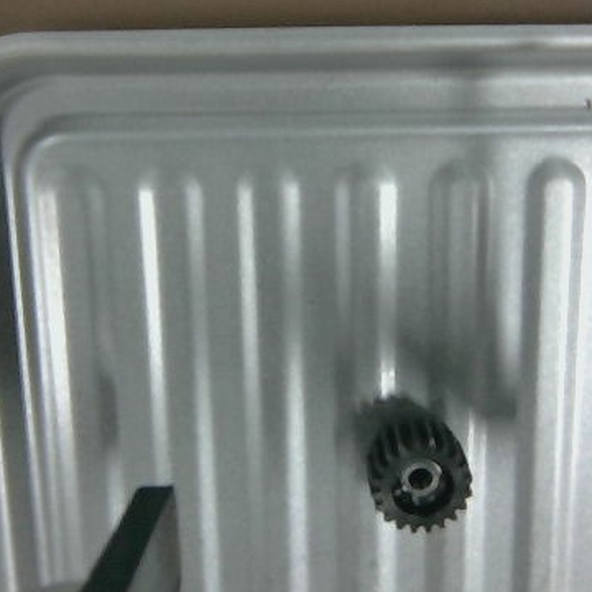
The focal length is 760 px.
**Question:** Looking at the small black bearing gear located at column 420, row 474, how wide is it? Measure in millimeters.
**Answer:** Approx. 21 mm

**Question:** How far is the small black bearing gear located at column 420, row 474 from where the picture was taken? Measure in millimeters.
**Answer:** Approx. 163 mm

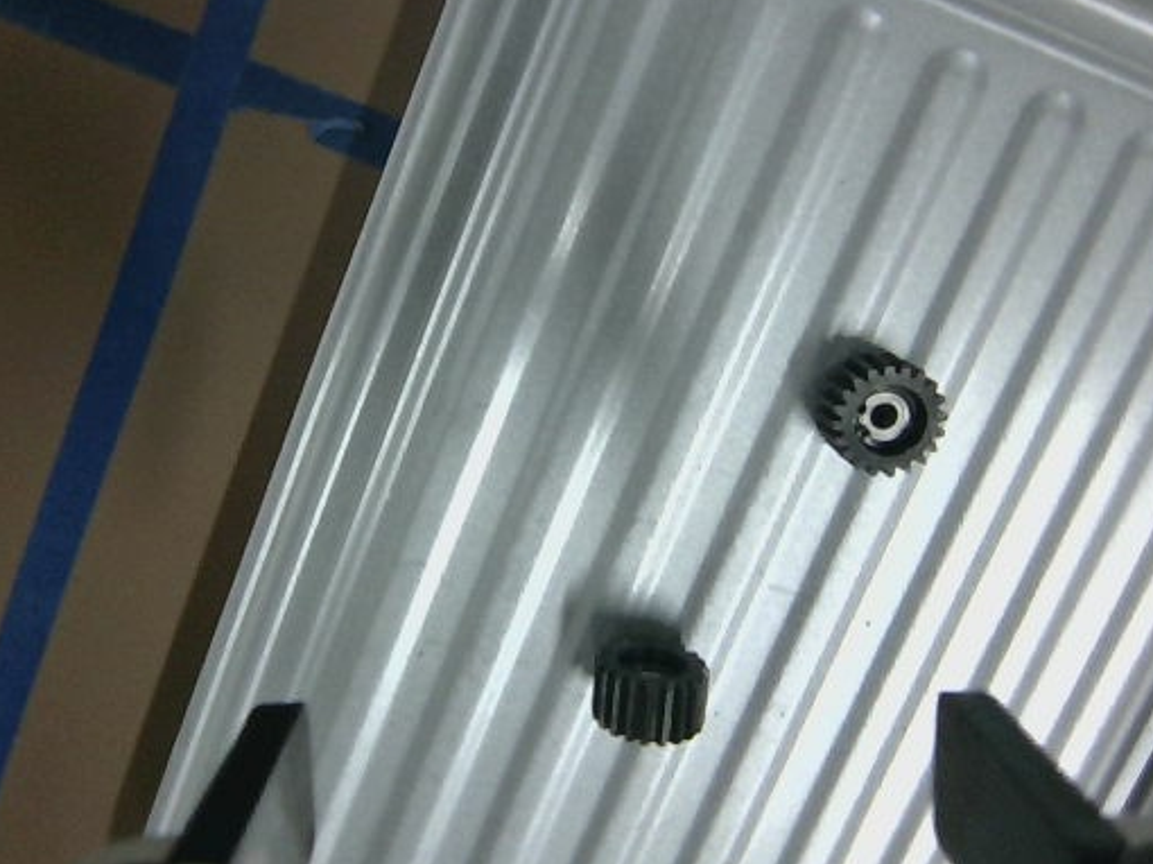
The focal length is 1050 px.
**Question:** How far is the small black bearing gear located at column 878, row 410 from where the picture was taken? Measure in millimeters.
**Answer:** Approx. 196 mm

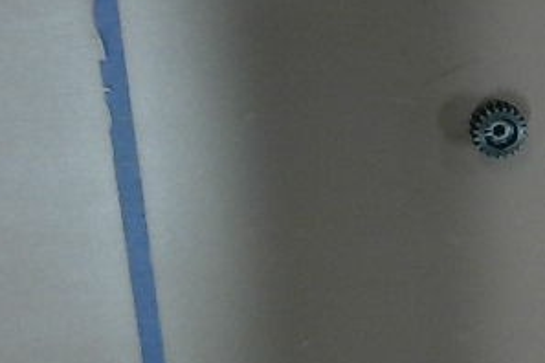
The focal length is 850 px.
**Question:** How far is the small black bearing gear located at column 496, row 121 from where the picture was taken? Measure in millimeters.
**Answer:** Approx. 335 mm

